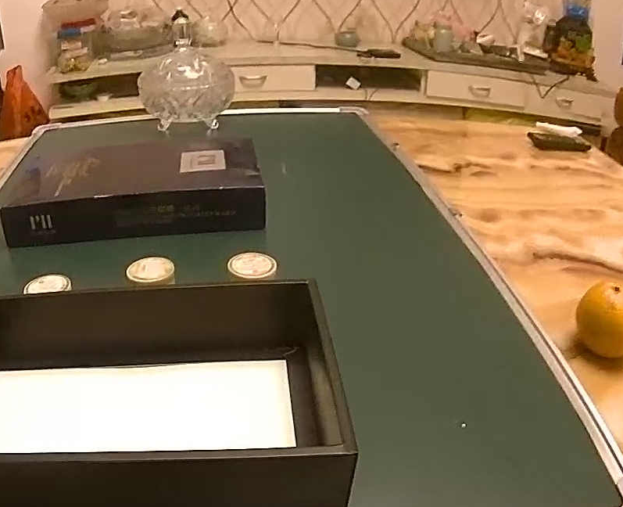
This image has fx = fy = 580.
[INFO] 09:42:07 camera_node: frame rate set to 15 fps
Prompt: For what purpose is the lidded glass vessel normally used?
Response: Holding sweets or small snacks

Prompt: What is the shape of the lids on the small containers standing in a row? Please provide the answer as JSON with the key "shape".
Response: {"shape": "round"}

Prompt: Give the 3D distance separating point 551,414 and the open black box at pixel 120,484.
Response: Around 30.1 cm

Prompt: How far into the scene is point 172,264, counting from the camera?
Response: Around 49.1 cm

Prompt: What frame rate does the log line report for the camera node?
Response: The log line reports a frame rate of 15 fps.

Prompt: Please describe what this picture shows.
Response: The picture shows a green board on a marble-patterned surface, holding an open black box, a dark closed box, small round containers and a lidded glass bowl, with an orange fruit to the right and a cluttered white cabinet behind.

